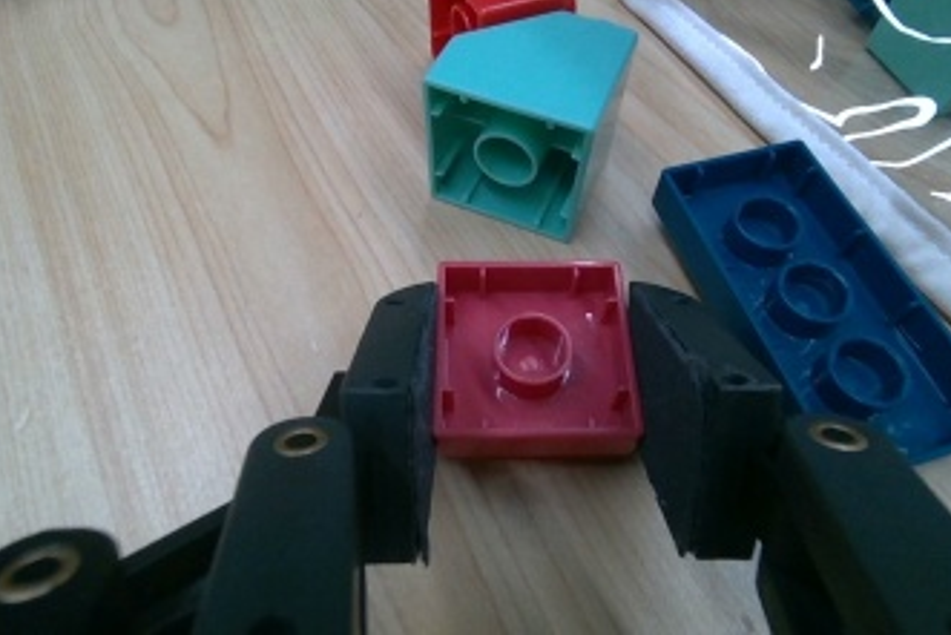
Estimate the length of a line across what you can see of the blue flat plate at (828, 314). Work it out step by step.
Physical size ≈ 6.3 cm
Edge pixels: (705, 160), (935, 455)
Size in the image = √((935 − 705)² + (455 − 160)²) = 374 px
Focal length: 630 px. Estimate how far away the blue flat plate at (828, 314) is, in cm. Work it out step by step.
Distance = focal length × physical size / size in the image = 630 × 6.3 / 374 = 10.6 cm
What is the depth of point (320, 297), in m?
0.121
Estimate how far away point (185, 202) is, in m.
0.133
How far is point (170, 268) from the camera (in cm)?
12.4
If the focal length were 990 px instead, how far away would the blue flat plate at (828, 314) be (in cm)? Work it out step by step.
Distance = focal length × physical size / size in the image = 990 × 6.3 / 374 = 16.7 cm
